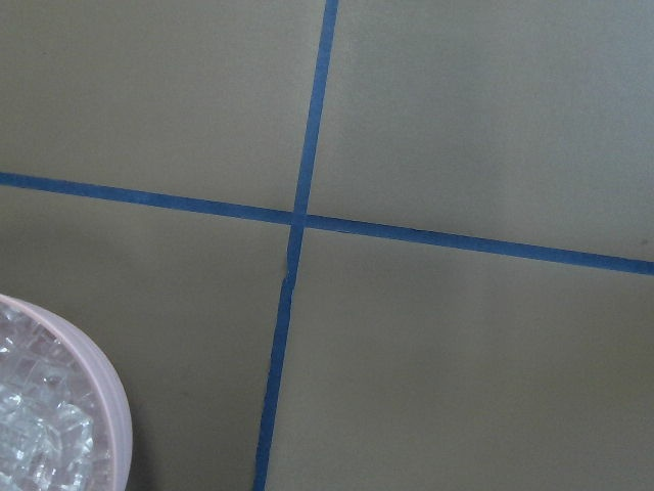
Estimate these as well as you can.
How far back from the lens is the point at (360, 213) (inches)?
14.2 inches
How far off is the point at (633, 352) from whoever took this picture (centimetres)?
35.1 centimetres
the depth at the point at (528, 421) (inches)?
13.6 inches
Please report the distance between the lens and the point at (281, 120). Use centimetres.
36.8 centimetres
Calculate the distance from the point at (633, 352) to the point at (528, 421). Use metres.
0.094 metres
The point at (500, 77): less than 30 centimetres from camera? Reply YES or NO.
NO
